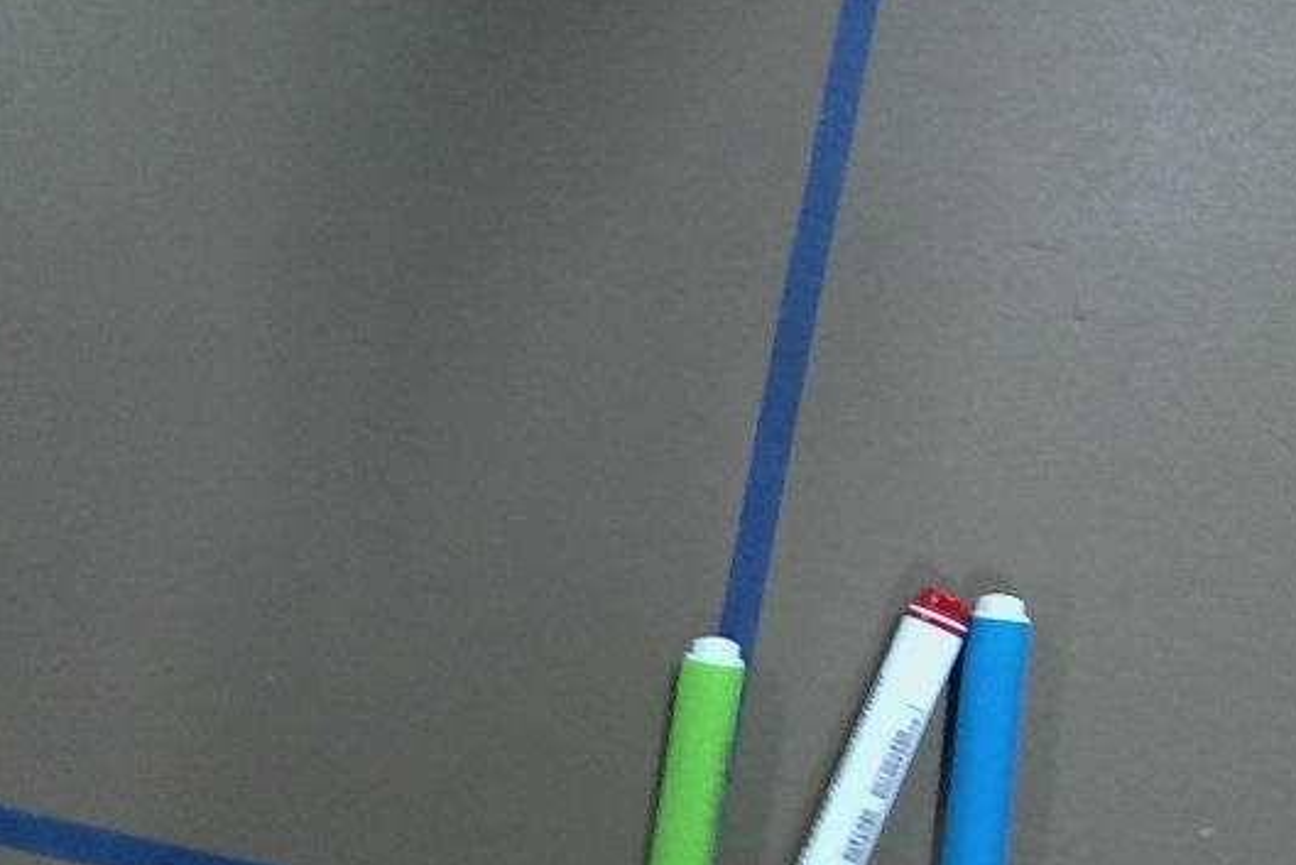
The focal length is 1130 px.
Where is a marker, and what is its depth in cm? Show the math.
Location: (927, 638)
Edges: (814, 826), (870, 851)
Size in the image = √((870 - 814)² + (851 - 826)²) = 61 px
Real size ≈ 1.5 cm
Distance from the camera = focal length × real size / size in the image = 1130 × 1.5 / 61 = 27.8 cm
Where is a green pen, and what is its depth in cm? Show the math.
Location: (709, 682)
Edges: (652, 849), (712, 858)
Size in the image = √((712 - 652)² + (858 - 849)²) = 61 px
Real size ≈ 1.5 cm
Distance from the camera = focal length × real size / size in the image = 1130 × 1.5 / 61 = 27.8 cm
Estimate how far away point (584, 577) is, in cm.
29.6
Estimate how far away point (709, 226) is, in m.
0.31
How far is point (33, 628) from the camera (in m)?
0.30
